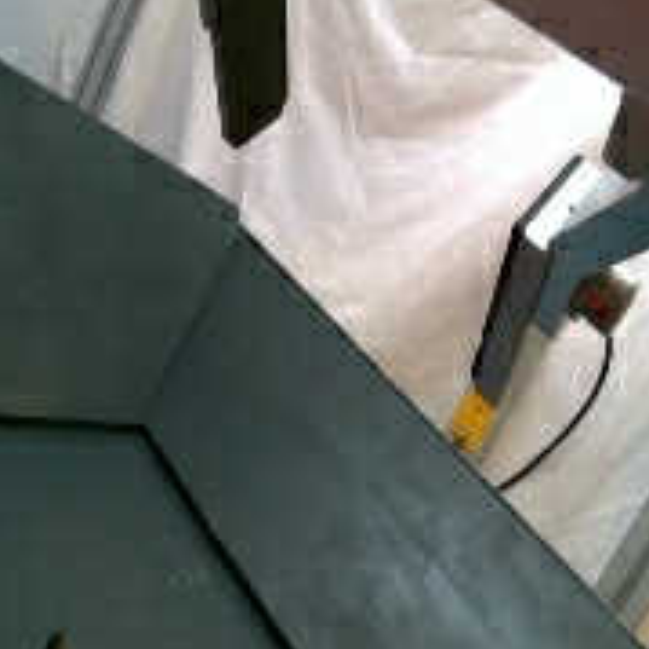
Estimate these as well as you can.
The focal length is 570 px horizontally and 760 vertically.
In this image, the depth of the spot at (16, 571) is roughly 330mm.
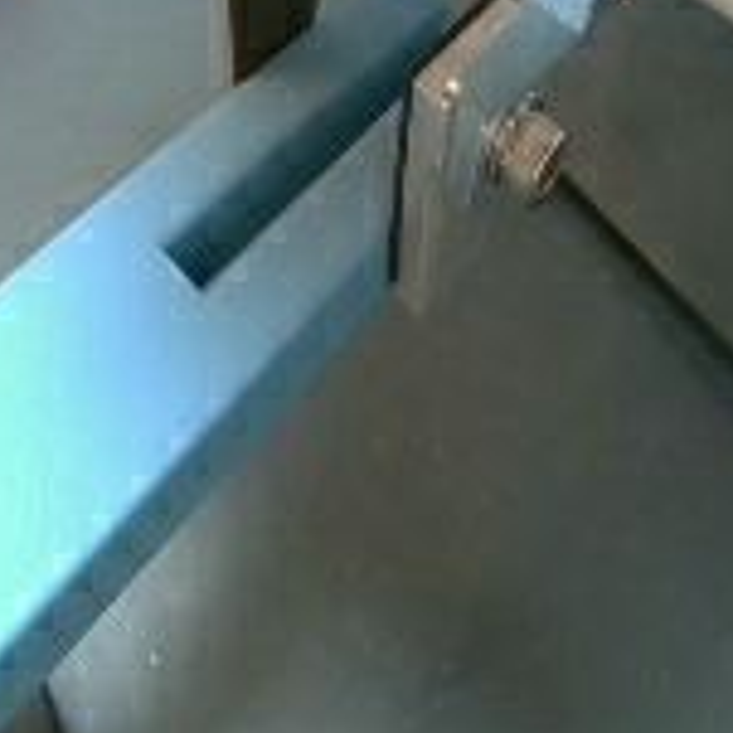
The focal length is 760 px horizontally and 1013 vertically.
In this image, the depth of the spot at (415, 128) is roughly 118mm.
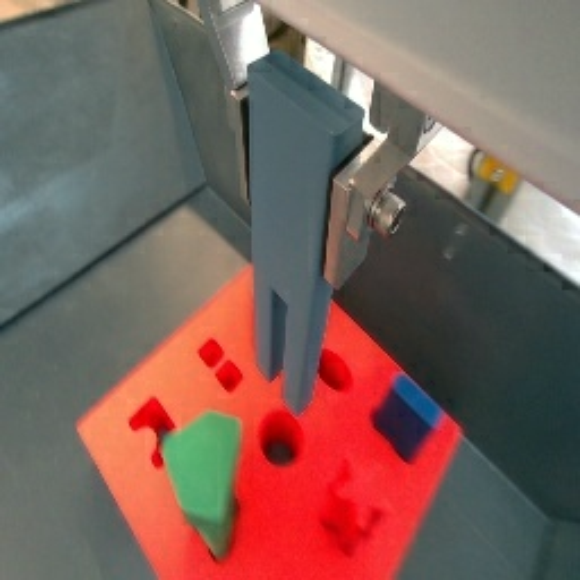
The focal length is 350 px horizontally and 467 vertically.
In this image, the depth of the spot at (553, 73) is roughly 57mm.
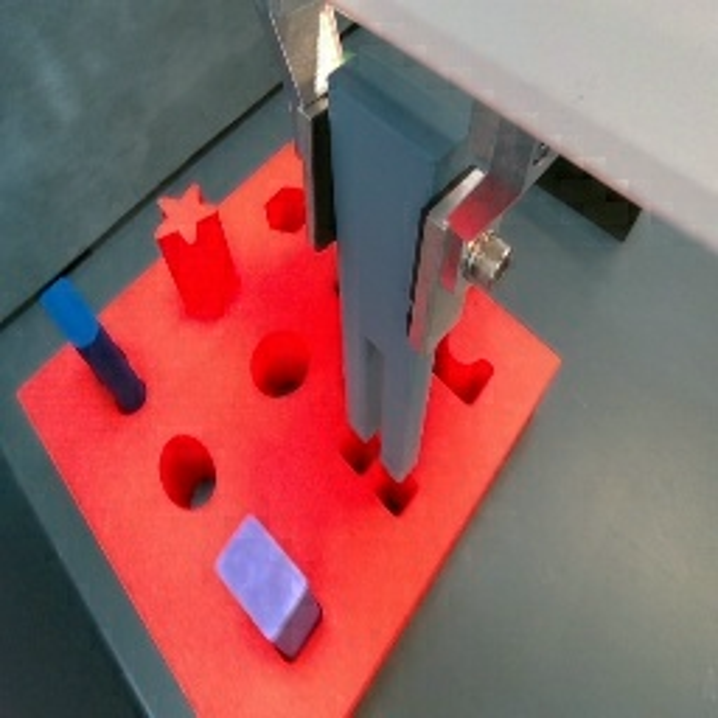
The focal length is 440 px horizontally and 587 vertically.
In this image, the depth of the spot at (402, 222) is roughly 123mm.
